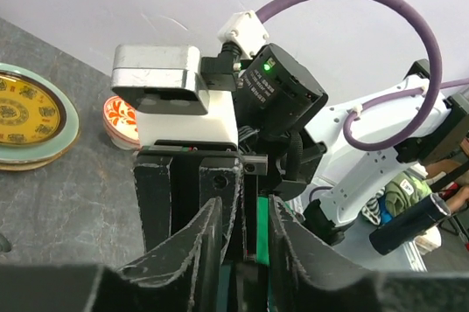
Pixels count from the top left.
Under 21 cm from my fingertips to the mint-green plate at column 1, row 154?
no
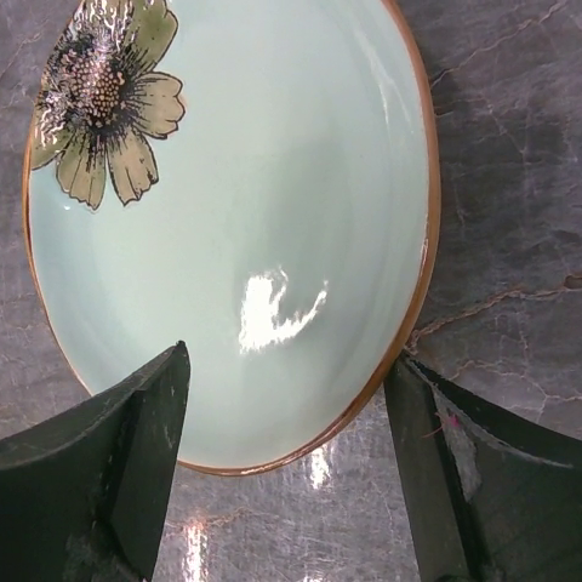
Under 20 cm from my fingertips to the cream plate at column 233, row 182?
yes
